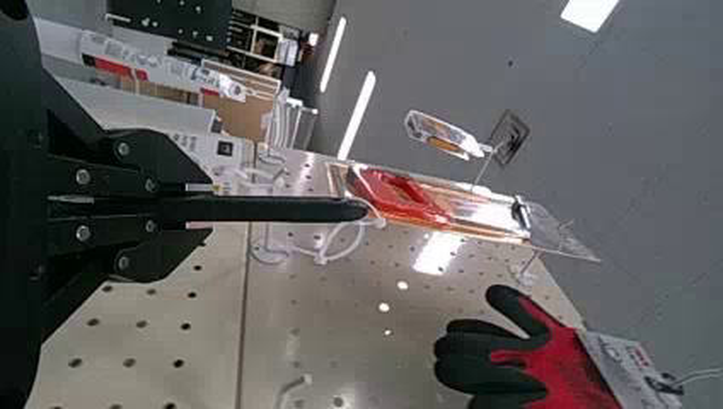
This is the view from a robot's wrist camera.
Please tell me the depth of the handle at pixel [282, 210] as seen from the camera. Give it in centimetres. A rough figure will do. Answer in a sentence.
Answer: The range from the camera to the handle at pixel [282, 210] is 13cm.
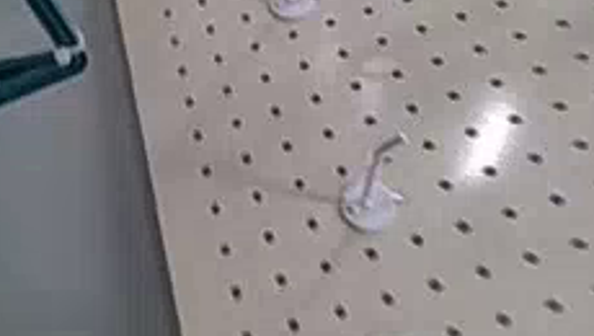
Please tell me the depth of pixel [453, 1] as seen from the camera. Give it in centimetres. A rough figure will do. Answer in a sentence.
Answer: The range from the camera to pixel [453, 1] is 42cm.
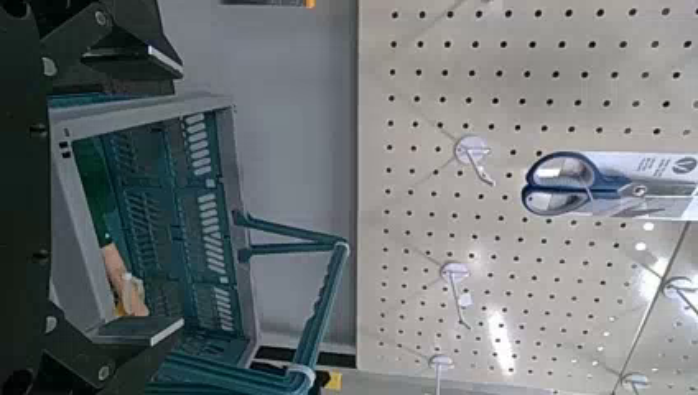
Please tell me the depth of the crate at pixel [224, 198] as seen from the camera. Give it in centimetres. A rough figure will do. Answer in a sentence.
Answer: The range from the camera to the crate at pixel [224, 198] is 37cm.
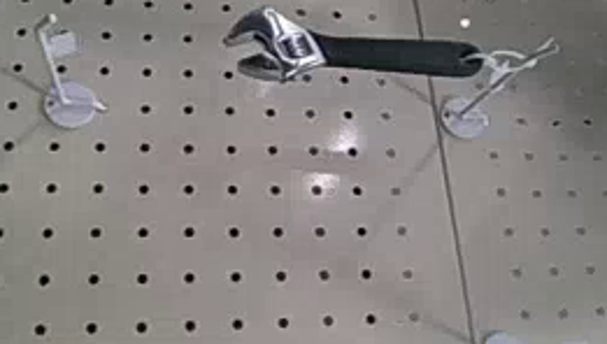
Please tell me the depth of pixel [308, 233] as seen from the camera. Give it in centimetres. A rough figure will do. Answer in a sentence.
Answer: The range from the camera to pixel [308, 233] is 33cm.
